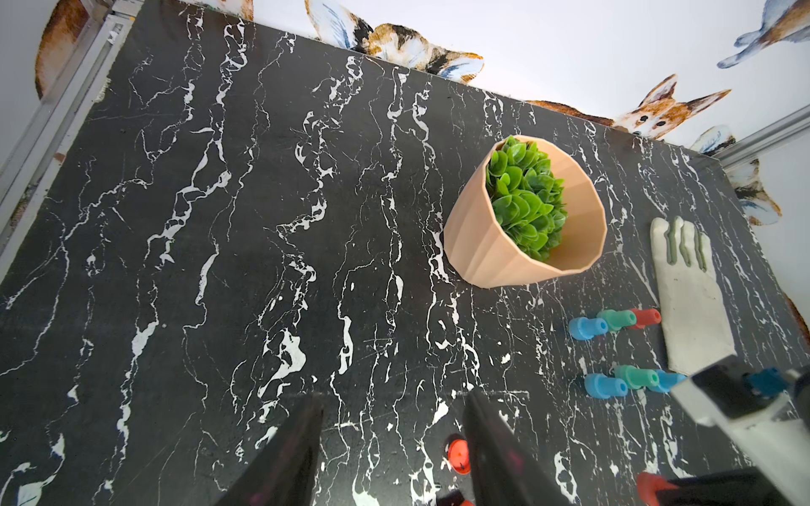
lateral delta fingertips to the red stamp at pixel (644,316)
Right: 32.4cm.
what's the forward distance to the red stamp at pixel (644,316) from the fingertips along the approach axis
22.8cm.
